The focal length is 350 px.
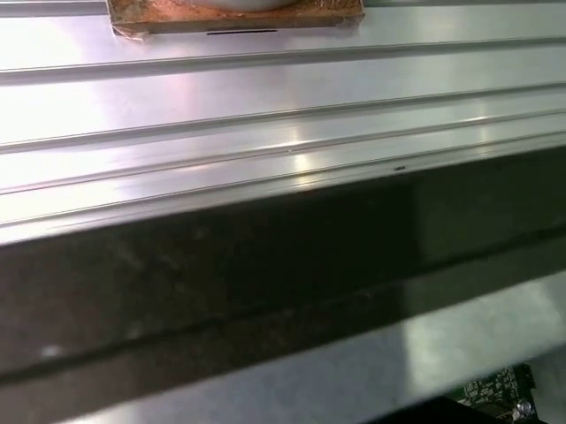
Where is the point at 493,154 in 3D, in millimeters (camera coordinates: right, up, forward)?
(158, 46, 259)

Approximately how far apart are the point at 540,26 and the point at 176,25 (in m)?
0.28

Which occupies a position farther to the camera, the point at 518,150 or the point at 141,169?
the point at 518,150

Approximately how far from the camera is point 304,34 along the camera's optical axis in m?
0.23

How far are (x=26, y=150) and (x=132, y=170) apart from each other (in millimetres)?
52

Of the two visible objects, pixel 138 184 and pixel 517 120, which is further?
pixel 517 120

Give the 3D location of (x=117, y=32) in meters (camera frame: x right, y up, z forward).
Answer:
(-0.092, 0.103, 0.196)

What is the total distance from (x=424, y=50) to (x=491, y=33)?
0.207 feet

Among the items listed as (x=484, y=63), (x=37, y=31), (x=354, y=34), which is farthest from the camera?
(x=484, y=63)

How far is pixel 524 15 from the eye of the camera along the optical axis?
274 millimetres

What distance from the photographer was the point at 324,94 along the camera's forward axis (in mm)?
226

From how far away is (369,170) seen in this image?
0.768 ft

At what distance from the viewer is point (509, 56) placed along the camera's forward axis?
0.872 feet

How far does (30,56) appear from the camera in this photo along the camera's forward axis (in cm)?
18.4

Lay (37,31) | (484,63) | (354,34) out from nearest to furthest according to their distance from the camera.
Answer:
(37,31) < (354,34) < (484,63)

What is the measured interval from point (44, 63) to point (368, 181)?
0.20 meters

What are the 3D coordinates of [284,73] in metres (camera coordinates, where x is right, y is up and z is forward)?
(0.002, 0.090, 0.221)

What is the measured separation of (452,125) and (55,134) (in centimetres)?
25.3

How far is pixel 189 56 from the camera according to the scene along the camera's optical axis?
206 millimetres

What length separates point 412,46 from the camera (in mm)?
246

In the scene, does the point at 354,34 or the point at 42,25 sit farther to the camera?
the point at 354,34

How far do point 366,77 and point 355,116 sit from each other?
28 millimetres

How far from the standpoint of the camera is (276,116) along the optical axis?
0.719 feet
